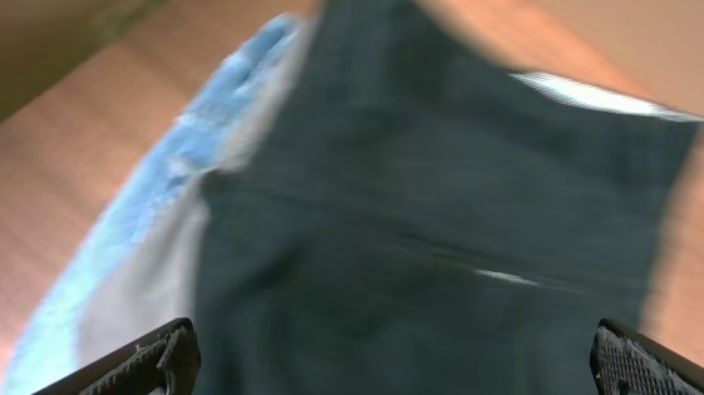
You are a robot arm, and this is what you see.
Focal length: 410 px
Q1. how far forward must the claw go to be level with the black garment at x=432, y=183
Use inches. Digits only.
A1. 8.7

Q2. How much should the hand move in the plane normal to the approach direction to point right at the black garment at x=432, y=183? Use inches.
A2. right 1.1, then down 2.4

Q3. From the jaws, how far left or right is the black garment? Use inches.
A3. right 1.1

